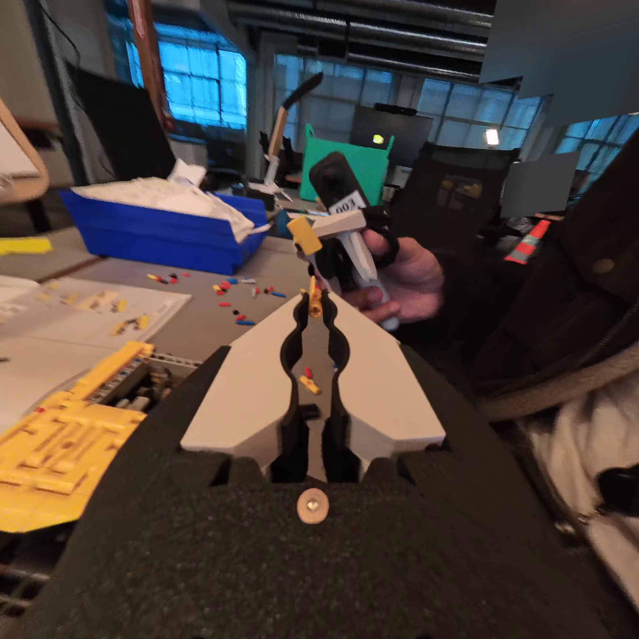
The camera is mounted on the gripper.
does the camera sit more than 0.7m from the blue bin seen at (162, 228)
nope
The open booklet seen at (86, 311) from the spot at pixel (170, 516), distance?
0.402m
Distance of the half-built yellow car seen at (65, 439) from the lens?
0.141m
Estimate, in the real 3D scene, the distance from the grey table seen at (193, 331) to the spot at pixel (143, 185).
0.382m
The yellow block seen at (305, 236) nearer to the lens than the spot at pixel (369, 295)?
yep
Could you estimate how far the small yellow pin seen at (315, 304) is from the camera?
0.136m
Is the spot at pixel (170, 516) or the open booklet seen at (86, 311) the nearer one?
the spot at pixel (170, 516)
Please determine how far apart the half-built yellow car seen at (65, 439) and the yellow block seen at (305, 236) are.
0.174m
